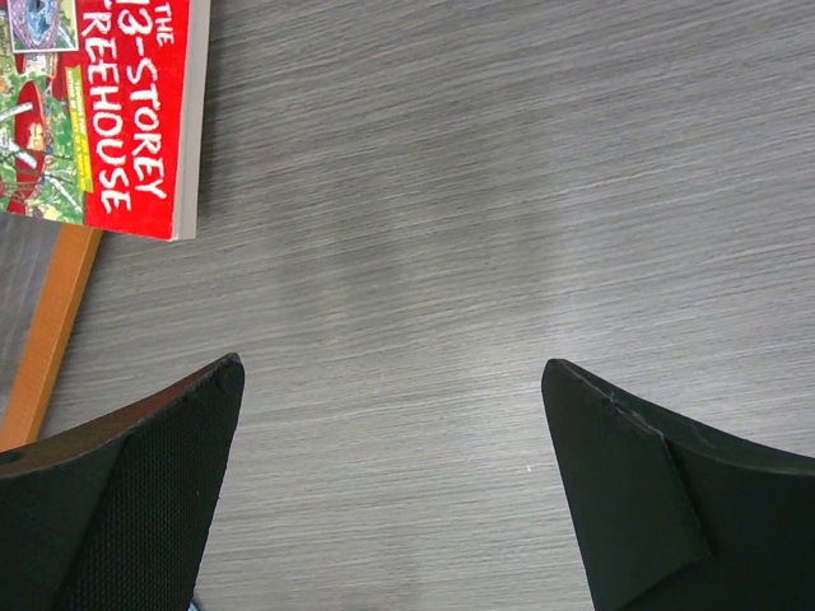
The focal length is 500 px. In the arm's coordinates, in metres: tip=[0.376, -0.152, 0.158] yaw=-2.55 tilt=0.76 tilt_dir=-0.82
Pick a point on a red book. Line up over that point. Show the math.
Red book: at (103, 77)
Spot straight below the gripper: (435, 307)
Offset right in the image ≈ -0.163 m
Offset up in the image ≈ 0.120 m
Image right, in the arm's axes = (cos(yaw), sin(yaw)) = (cos(-2.55), sin(-2.55)) = (-0.830, -0.558)
Image up, in the arm's axes = (-sin(yaw), cos(yaw)) = (0.558, -0.830)
Move = offset right * image right + offset up * image up = -0.163 * (-0.830, -0.558) + 0.120 * (0.558, -0.830) = (0.202, -0.009) m
New position = tip + move = (0.376, -0.152) + (0.202, -0.009) = (0.578, -0.161) m
Length of the move = sqrt(0.202^2 + (-0.009)^2) = 0.202 m
Lined up to begin with (within 0.02 m)? 0.202 >= 0.02, so no
